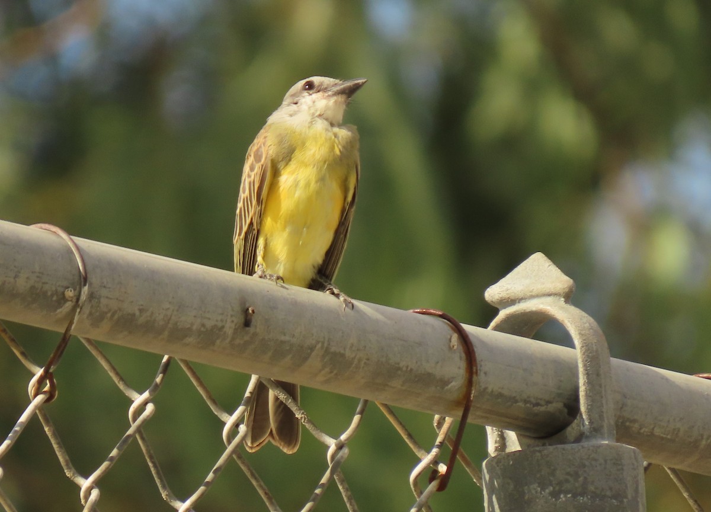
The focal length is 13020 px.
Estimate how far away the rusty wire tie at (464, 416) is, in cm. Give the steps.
Edges: (425, 309), (445, 490)
Actual span ~ 8.1 cm
Apparent span = sqrt((445 - 425)**2 + (490 - 309)**2) = 182 px
Distance from the camera = focal length * actual span / apparent span = 13020 * 8.1 / 182 = 579.5 cm
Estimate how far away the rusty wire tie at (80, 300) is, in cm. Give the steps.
Edges: (54, 225), (51, 402)
Actual span ~ 7.8 cm
Apparent span = sqrt((54 - 51)**2 + (402 - 225)**2) = 177 px
Distance from the camera = focal length * actual span / apparent span = 13020 * 7.8 / 177 = 573.8 cm
